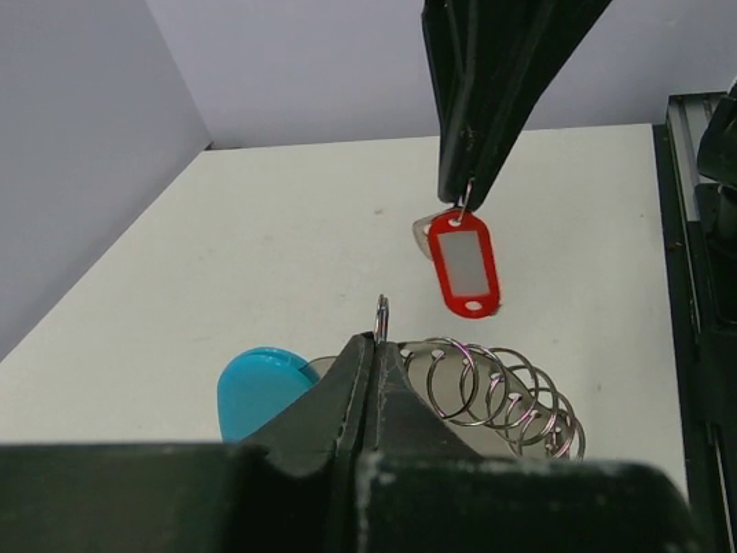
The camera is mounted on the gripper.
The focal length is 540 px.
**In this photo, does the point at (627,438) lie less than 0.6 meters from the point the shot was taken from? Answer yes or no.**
Yes

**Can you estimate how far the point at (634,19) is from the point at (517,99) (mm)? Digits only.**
621

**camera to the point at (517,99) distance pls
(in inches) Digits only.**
6.4

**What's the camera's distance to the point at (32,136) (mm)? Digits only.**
681

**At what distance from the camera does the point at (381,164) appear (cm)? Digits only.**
76.1

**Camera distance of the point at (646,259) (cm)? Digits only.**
50.4

